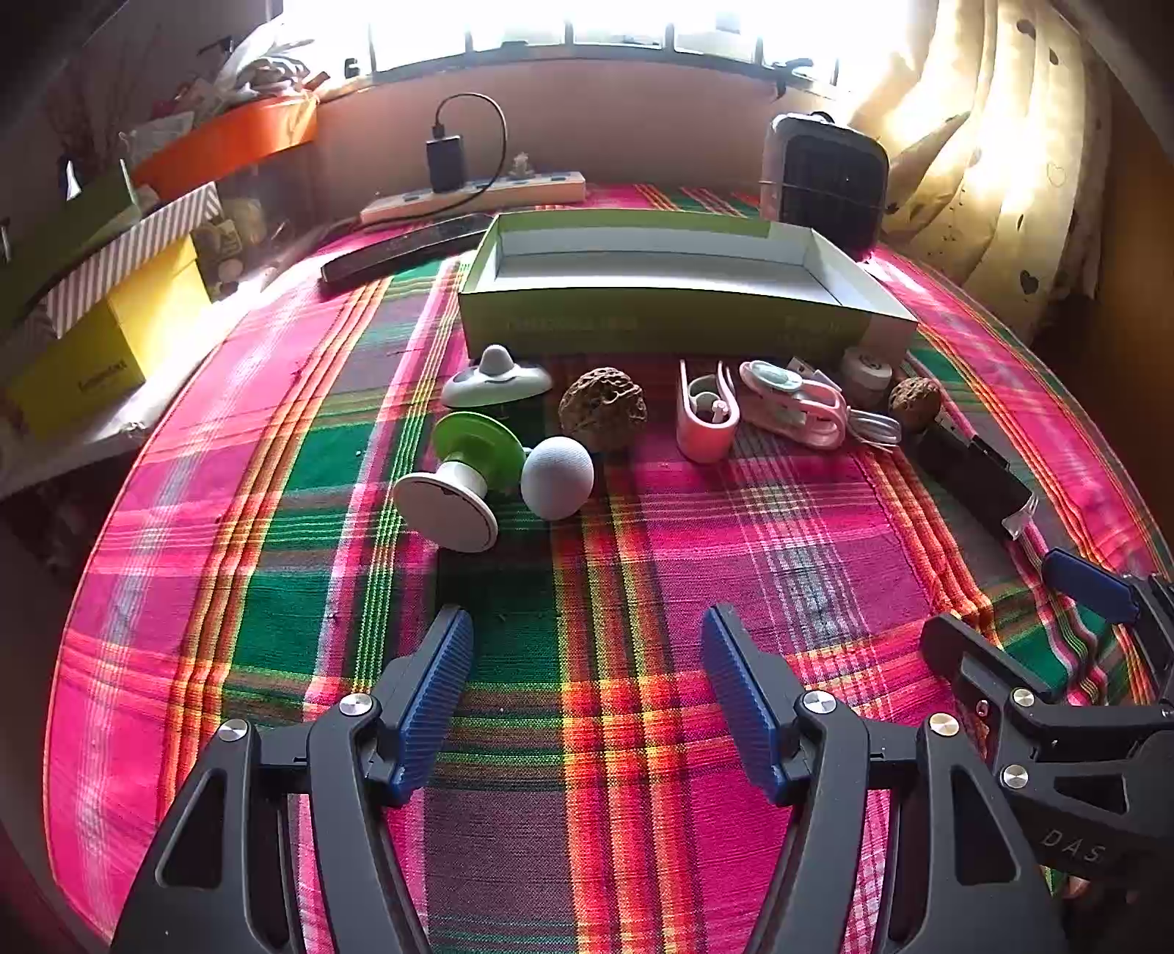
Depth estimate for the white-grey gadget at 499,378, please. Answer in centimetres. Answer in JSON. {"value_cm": 16.2}
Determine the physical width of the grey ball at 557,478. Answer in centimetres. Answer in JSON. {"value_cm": 2.6}
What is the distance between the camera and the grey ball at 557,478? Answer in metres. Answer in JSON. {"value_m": 0.139}
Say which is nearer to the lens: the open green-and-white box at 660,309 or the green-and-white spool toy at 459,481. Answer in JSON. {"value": "green-and-white spool toy"}
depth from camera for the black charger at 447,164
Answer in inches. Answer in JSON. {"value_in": 15.0}
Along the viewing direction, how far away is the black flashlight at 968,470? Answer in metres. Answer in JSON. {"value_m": 0.143}
